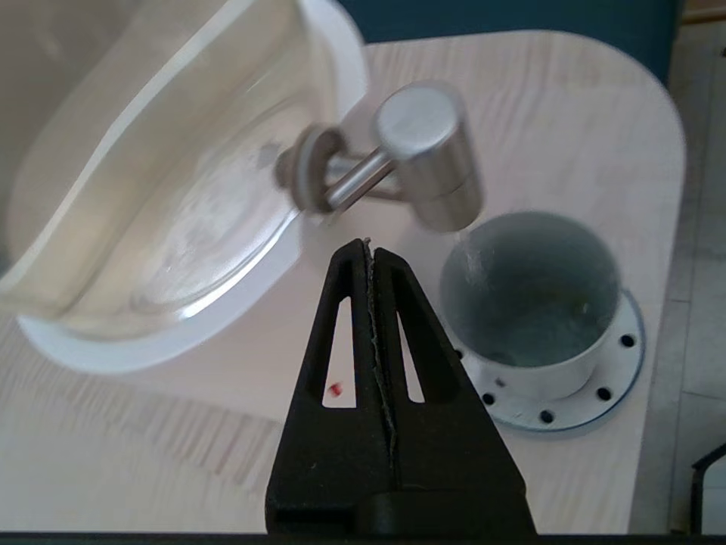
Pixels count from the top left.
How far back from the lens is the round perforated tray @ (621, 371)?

29.2 cm

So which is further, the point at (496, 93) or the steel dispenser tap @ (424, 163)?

the point at (496, 93)

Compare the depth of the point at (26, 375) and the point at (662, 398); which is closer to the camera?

the point at (26, 375)

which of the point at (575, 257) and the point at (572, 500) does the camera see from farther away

the point at (572, 500)

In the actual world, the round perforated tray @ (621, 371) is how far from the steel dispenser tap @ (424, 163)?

21.9 cm

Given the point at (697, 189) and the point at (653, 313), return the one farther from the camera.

the point at (697, 189)

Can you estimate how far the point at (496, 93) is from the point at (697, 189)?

80.9 cm

